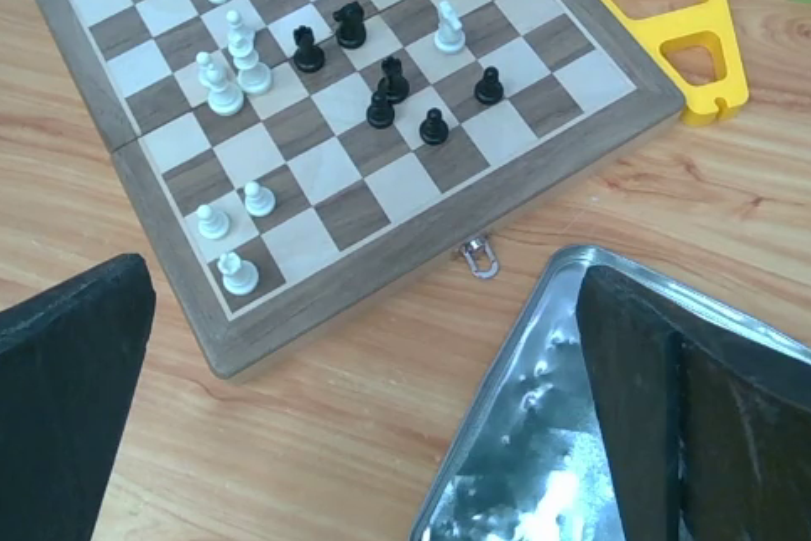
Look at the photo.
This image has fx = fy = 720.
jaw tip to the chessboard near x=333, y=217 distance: 22.8 centimetres
